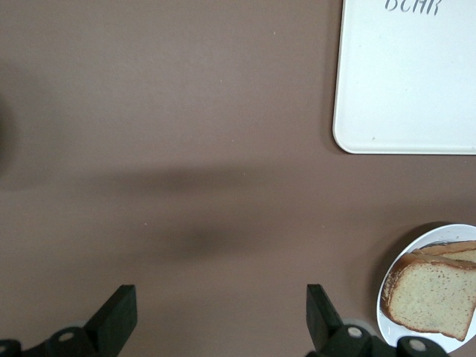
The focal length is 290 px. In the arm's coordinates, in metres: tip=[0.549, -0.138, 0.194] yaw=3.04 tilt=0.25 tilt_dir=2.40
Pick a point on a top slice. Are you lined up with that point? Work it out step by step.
Top slice: pixel (431, 294)
Going straight down, the gripper lands at: (199, 196)
Gap right in the picture ≈ 0.306 m
Gap up in the picture ≈ -0.149 m
Picture right, in the arm's axes = (cos(yaw), sin(yaw)) = (cos(3.04), sin(3.04)) = (-0.995, 0.101)
Picture up, in the arm's axes = (-sin(yaw), cos(yaw)) = (-0.101, -0.995)
Move = gap right * picture right + gap up * picture up = 0.306 * (-0.995, 0.101) + (-0.149) * (-0.101, -0.995) = (-0.289, 0.179) m
Goal = tip + move = (0.549, -0.138) + (-0.289, 0.179) = (0.260, 0.041) m
Length of the move = sqrt((-0.289)^2 + 0.179^2) = 0.340 m
Lined up (within 0.02 m)? 0.340 >= 0.02, so no
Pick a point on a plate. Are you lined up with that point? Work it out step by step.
Plate: pixel (416, 247)
Going straight down, the gripper lands at: (199, 196)
Gap right in the picture ≈ 0.303 m
Gap up in the picture ≈ -0.094 m
Picture right, in the arm's axes = (cos(yaw), sin(yaw)) = (cos(3.04), sin(3.04)) = (-0.995, 0.101)
Picture up, in the arm's axes = (-sin(yaw), cos(yaw)) = (-0.101, -0.995)
Move = gap right * picture right + gap up * picture up = 0.303 * (-0.995, 0.101) + (-0.094) * (-0.101, -0.995) = (-0.292, 0.124) m
Goal = tip + move = (0.549, -0.138) + (-0.292, 0.124) = (0.257, -0.014) m
Length of the move = sqrt((-0.292)^2 + 0.124^2) = 0.317 m
Lined up (within 0.02 m)? 0.317 >= 0.02, so no
